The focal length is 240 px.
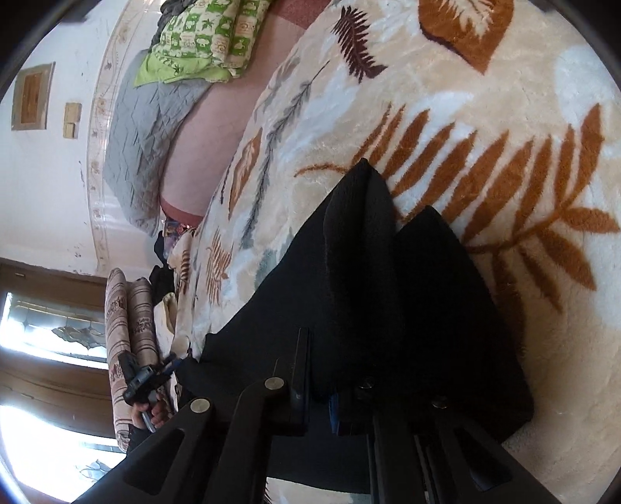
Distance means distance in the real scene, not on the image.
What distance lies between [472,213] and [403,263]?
0.038 meters

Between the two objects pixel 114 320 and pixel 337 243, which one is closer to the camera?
pixel 337 243

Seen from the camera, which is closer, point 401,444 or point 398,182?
point 401,444

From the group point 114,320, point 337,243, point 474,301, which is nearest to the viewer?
point 474,301

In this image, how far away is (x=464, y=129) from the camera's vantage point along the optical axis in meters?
0.082

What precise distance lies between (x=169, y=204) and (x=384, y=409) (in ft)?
2.655

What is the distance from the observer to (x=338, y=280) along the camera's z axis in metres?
0.102

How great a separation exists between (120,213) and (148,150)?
67.9cm

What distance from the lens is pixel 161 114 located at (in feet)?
1.307

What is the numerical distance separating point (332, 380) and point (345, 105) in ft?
0.641

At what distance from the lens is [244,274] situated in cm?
25.2

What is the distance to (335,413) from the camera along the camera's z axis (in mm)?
71

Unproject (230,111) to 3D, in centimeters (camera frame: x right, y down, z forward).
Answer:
(-19.1, -38.0, 43.7)

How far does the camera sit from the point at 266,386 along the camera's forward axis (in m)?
0.077

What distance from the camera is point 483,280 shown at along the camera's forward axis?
7.2cm

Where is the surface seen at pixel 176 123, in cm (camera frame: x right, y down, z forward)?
(-34.0, -37.7, 43.8)

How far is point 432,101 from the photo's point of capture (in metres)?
0.095

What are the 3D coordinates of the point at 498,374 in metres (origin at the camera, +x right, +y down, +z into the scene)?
(0.066, 0.035, 0.061)

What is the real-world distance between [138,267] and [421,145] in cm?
167.0

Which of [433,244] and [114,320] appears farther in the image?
[114,320]

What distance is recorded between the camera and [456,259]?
0.268ft

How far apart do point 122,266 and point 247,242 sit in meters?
1.504

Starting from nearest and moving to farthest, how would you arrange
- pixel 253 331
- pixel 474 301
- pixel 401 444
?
pixel 401 444 → pixel 474 301 → pixel 253 331
